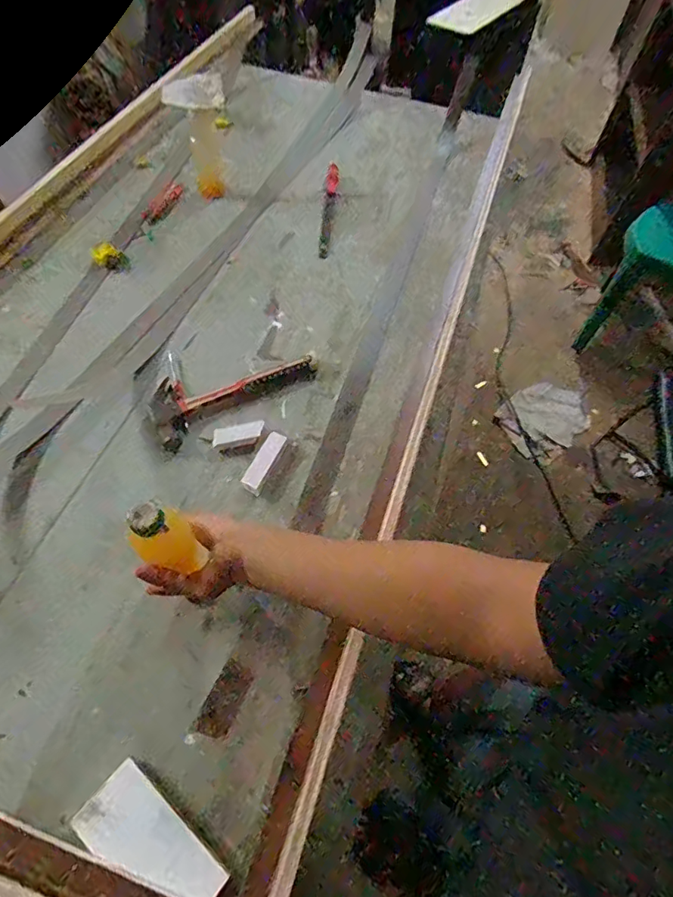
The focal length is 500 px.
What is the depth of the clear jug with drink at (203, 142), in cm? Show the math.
Opposite edges: (188, 76), (212, 199)
Real span parallel to the image plane: about 25.4 cm
Apparent span = sqrt((212 - 188)^2 + (199 - 76)^2) = 125 px
Depth = focal length * real span / apparent span = 500 * 25.4 / 125 = 101.6 cm
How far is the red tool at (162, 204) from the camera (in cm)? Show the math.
Opposite edges: (143, 222), (181, 184)
Real span parallel to the image plane: about 11.3 cm
Apparent span = sqrt((181 - 143)^2 + (222 - 184)^2) = 54 px
Depth = focal length * real span / apparent span = 500 * 11.3 / 54 = 104.6 cm
